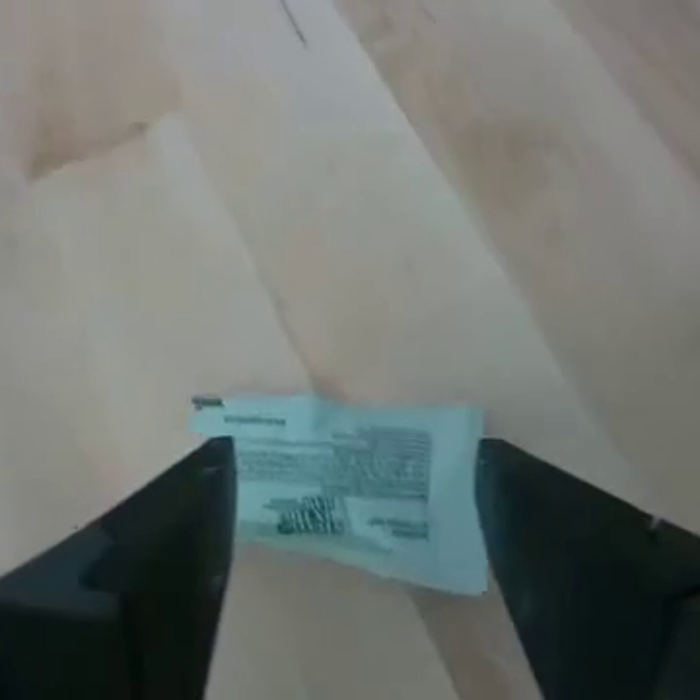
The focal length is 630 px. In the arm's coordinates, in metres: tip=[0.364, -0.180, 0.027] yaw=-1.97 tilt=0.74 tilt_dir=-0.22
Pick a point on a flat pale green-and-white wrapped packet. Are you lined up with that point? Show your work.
Flat pale green-and-white wrapped packet: at (349, 490)
Going straight down, the gripper lands at: (360, 470)
Offset right in the image ~ -0.002 m
Offset up in the image ~ -0.003 m
Image right, in the arm's axes = (cos(yaw), sin(yaw)) = (cos(-1.97), sin(-1.97)) = (-0.389, -0.921)
Image up, in the arm's axes = (-sin(yaw), cos(yaw)) = (0.921, -0.389)
Move = offset right * image right + offset up * image up = -0.002 * (-0.389, -0.921) + (-0.003) * (0.921, -0.389) = (-0.002, 0.003) m
Goal = tip + move = (0.364, -0.180) + (-0.002, 0.003) = (0.362, -0.177) m
Length of the move = sqrt((-0.002)**2 + 0.003**2) = 0.004 m
Lined up (within 0.02 m)? 0.004 < 0.02, so yes
